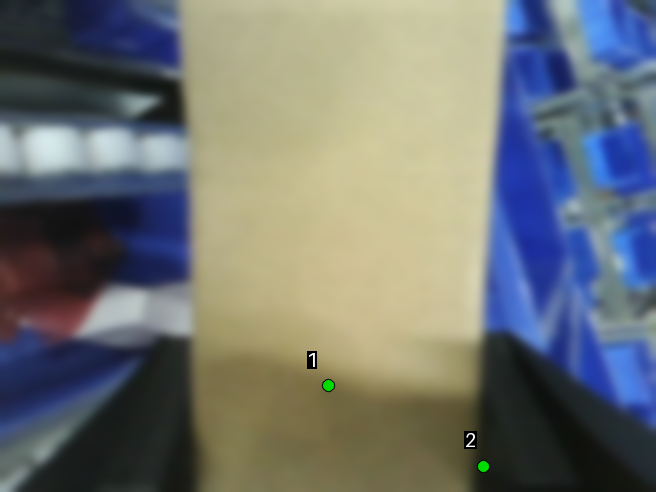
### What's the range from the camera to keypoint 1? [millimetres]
87

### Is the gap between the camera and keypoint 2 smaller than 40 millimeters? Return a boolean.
False

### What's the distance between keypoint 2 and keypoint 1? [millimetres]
30

